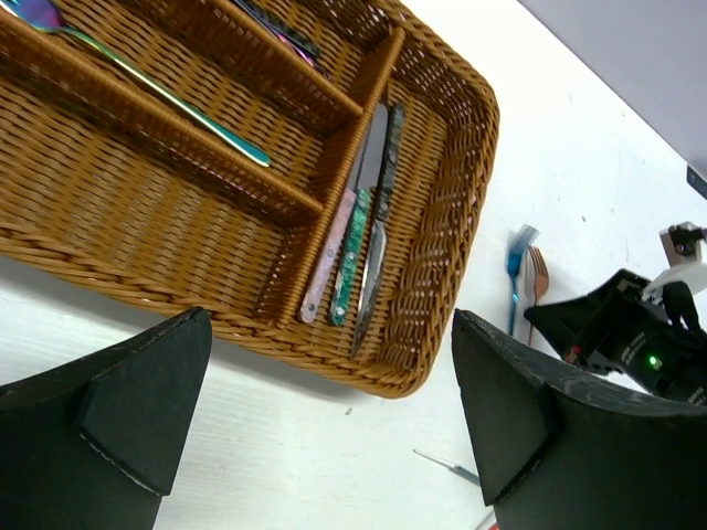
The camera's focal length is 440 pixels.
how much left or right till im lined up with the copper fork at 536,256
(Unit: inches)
Right: 8.8 inches.
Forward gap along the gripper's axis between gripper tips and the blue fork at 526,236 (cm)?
26.0 centimeters.
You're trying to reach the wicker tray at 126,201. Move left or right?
Left.
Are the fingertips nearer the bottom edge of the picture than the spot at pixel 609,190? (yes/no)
Yes.
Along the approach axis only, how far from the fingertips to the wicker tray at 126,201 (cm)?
12.9 centimeters.
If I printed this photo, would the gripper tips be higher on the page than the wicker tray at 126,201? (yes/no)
No.
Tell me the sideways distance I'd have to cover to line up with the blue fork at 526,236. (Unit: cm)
Right: 21.0 centimeters.
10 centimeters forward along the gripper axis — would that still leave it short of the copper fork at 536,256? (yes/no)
Yes.
